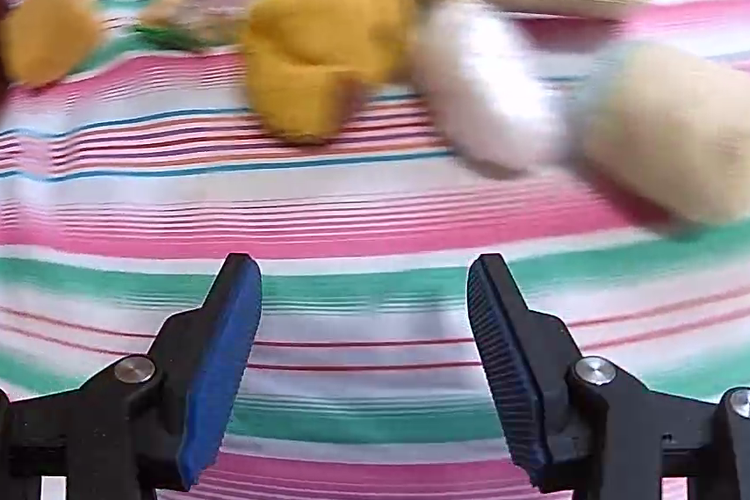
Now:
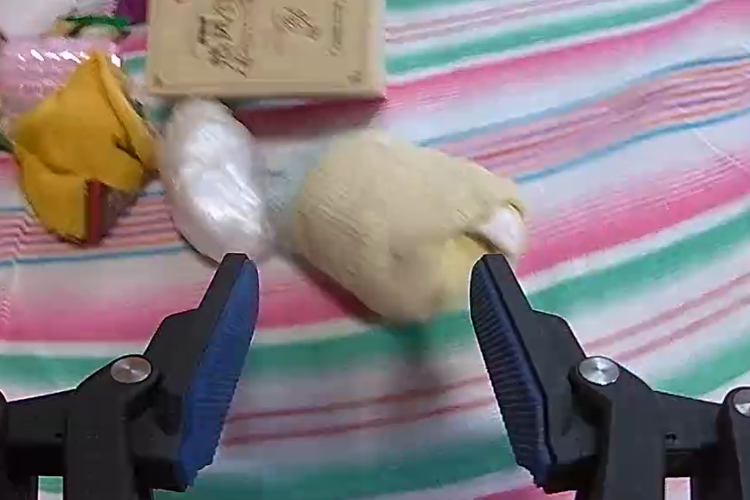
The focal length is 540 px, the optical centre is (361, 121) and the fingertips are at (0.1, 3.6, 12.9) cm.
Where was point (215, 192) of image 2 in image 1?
[506, 90]
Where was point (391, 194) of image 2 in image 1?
[704, 96]
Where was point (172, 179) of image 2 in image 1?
[445, 77]
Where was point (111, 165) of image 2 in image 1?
[366, 59]
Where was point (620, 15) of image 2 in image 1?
out of view
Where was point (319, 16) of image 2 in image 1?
out of view
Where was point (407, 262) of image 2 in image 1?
[726, 161]
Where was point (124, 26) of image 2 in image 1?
out of view
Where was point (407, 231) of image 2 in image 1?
[726, 131]
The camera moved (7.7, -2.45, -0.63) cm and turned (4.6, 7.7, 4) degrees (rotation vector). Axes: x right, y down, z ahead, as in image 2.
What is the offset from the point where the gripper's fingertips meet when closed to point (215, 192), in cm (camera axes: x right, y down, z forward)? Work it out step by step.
Same point in image 1: (506, 90)
Lens distortion: small
Corrected for the turn = (506, 90) rotated by (-4.6, -7.7, -4) degrees = (429, 126)
Disparity in x = 429 − 215 = 214 px
Pixels from centre = 429 − 361 = 68 px
Depth = (focal length × move right − pixels from centre × move ahead) ÷ disparity = (540 × 7.7 − 68 × (-0.63)) ÷ 214 = (4158 − (-42.84)) ÷ 214 = 4200.84 ÷ 214 = 19.6 cm
Right of the camera = (x − centre x) × depth ÷ focal length = (215 − 361) × 19.6 ÷ 540 = -5.3 cm
Down from the camera = (y − centre y) × depth ÷ focal length = (192 − 121) × 19.6 ÷ 540 = 2.6 cm
From the fingertips = (right, down, depth) − fingertips = (-5.3, 2.6, 19.6) − (0.1, 3.6, 12.9) = (-5.4, -1.0, 6.7) cm
Is that point where the fingertips would close? no
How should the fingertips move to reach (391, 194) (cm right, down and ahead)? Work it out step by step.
Same point in image 1: (704, 96)
Lens distortion: too large to triangulate
Depth by eye ≈ 16.2 cm
Right of the camera = (x − centre x) × depth ÷ focal length = (391 − 361) × 16.2 ÷ 540 = 0.9 cm
Down from the camera = (y − centre y) × depth ÷ focal length = (194 − 121) × 16.2 ÷ 540 = 2.2 cm
From the fingertips = (right, down, depth) − fingertips = (0.9, 2.2, 16.2) − (0.1, 3.6, 12.9) = (0.8, -1.4, 3.3) cm
Is that point where the fingertips would close? no
